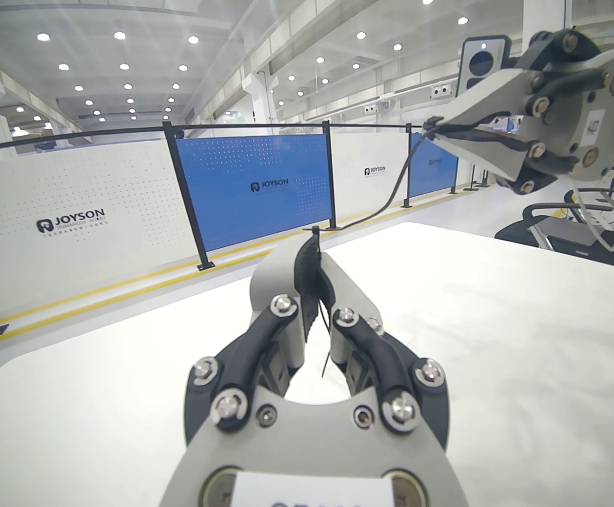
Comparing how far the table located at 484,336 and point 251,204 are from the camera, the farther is point 251,204.
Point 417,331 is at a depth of 0.32 m.
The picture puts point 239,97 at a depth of 5.37 m.
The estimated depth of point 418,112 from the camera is 5.14 m.
